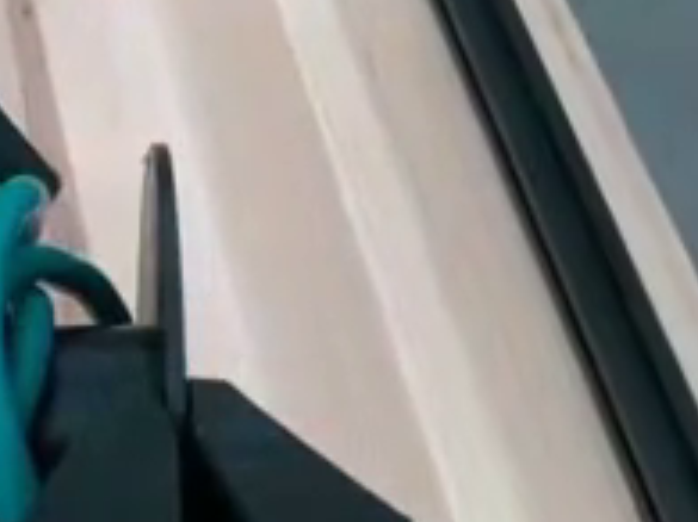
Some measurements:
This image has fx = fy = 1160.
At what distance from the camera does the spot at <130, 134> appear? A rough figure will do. approximately 41 centimetres
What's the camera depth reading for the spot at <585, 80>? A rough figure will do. approximately 43 centimetres
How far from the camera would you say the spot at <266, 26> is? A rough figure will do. approximately 43 centimetres
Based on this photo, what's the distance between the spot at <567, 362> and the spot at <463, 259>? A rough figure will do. approximately 5 centimetres
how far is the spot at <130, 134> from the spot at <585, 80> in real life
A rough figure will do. approximately 16 centimetres
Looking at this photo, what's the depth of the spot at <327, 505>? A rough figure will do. approximately 8 centimetres
